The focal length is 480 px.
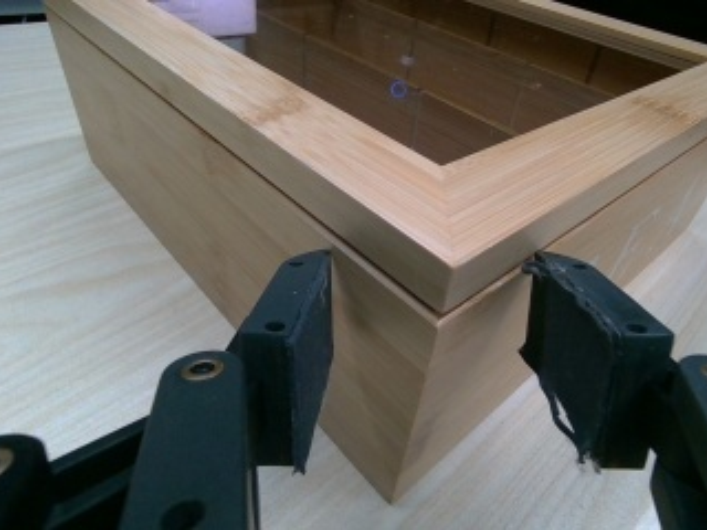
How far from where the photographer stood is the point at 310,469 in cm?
13.9

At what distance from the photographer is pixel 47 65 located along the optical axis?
36.4cm

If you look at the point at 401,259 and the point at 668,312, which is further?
the point at 668,312

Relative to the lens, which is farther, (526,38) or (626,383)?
(526,38)

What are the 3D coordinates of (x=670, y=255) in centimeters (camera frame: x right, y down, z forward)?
(16.3, -0.5, 23.3)

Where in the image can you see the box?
[407, 100]

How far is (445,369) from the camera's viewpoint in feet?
0.295

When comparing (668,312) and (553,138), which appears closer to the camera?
(553,138)

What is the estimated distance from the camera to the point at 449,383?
0.096m

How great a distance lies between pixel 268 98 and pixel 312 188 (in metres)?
0.033

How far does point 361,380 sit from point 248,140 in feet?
0.186

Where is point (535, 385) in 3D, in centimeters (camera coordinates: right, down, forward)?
(6.5, 4.3, 16.5)

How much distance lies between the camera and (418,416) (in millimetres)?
94

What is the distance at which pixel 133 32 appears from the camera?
0.149 meters

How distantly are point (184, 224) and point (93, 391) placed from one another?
0.206 feet

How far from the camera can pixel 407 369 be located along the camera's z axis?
89mm

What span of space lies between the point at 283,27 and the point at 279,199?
0.218m

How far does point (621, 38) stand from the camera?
0.705 feet
